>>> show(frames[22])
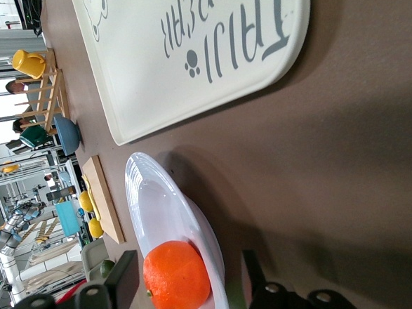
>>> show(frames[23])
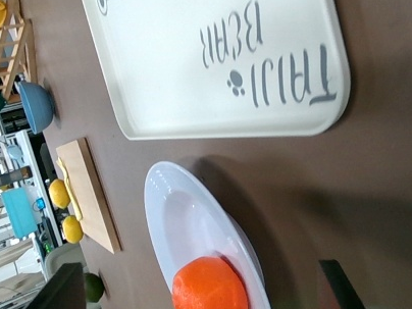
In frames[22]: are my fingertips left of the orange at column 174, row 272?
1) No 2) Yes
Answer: 1)
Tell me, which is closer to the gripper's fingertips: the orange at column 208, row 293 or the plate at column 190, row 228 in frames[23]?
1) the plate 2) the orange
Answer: 2)
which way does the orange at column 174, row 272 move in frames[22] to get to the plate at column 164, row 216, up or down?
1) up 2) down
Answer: 1)
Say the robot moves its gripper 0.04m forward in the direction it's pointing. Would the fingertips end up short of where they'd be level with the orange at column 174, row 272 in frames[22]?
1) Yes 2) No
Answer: 1)
